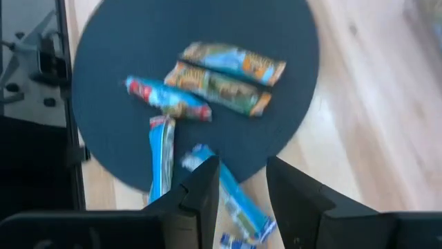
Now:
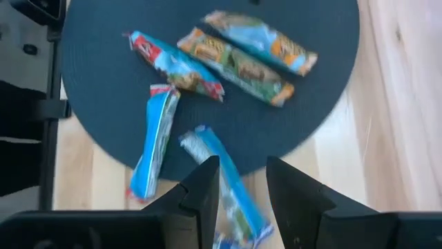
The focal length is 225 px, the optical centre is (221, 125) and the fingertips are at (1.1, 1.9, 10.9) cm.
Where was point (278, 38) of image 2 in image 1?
[247, 57]
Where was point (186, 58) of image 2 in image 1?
[173, 91]
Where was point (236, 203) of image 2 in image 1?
[238, 207]
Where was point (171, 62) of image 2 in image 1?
[162, 97]
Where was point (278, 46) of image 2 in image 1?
[248, 64]
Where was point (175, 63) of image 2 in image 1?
[165, 96]
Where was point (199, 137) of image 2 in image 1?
[197, 155]
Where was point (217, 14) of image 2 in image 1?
[193, 48]
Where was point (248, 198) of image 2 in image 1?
[249, 202]
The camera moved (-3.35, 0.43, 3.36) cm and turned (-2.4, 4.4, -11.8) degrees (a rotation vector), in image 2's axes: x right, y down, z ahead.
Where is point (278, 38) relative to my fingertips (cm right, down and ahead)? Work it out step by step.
Match in image 1: (247, 57)
Lens distortion: small
Without the rotation = (247, 57) rotated by (2.4, -4.4, 11.8) degrees = (244, 52)
Shift in x = 244 − 278 = -34 px
Pixels from centre = 244 − 221 = 23 px
Depth = (focal length × move right − pixels from centre × move ahead) ÷ shift = (225 × (-3.35) − 23 × 3.36) ÷ (-34) = (-753.75 − 77.28) ÷ (-34) = -831.03 ÷ (-34) = 24.4 cm
Right of the camera = (x − centre x) × depth ÷ focal length = (278 − 221) × 24.4 ÷ 225 = 6.2 cm
Down from the camera = (y − centre y) × depth ÷ focal length = (38 − 125) × 24.4 ÷ 225 = -9.4 cm
Offset = (right, down, depth) − fingertips = (6.2, -9.4, 24.4) − (1.1, 1.9, 10.9) = (5.1, -11.3, 13.5) cm
Between the fingers? no
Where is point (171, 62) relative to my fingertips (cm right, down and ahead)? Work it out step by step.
Match in image 1: (162, 97)
Lens distortion: small
Without the rotation = (162, 97) rotated by (2.4, -4.4, 11.8) degrees = (151, 73)
Shift in x = 151 − 171 = -20 px
Pixels from centre = 151 − 221 = -70 px
Depth = (focal length × move right − pixels from centre × move ahead) ÷ shift = (225 × (-3.35) − (-70) × 3.36) ÷ (-20) = (-753.75 − (-235.2)) ÷ (-20) = -518.55 ÷ (-20) = 25.9 cm
Right of the camera = (x − centre x) × depth ÷ focal length = (171 − 221) × 25.9 ÷ 225 = -5.8 cm
Down from the camera = (y − centre y) × depth ÷ focal length = (62 − 125) × 25.9 ÷ 225 = -7.3 cm
Offset = (right, down, depth) − fingertips = (-5.8, -7.3, 25.9) − (1.1, 1.9, 10.9) = (-6.9, -9.2, 15.0) cm
Between the fingers? no
